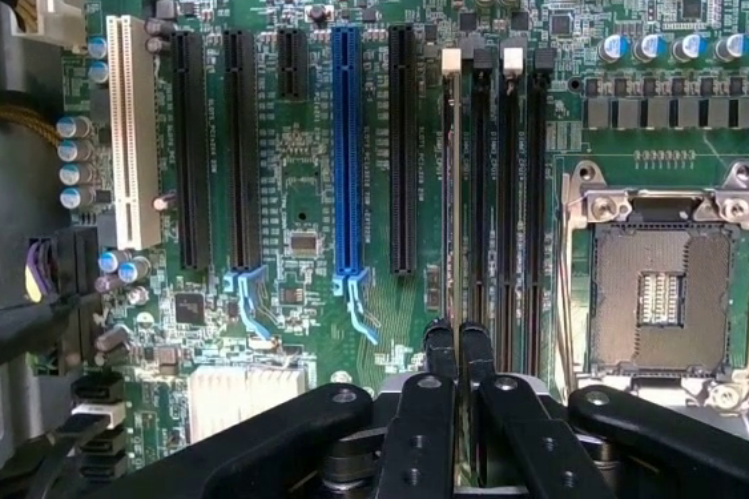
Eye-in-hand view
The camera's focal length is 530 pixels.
distance from the motherboard at pixel (305, 218) to the empty processor socket at pixel (661, 293) is roughly 138 millimetres
A gripper closing on the empty processor socket needs an opening of about 48 millimetres.
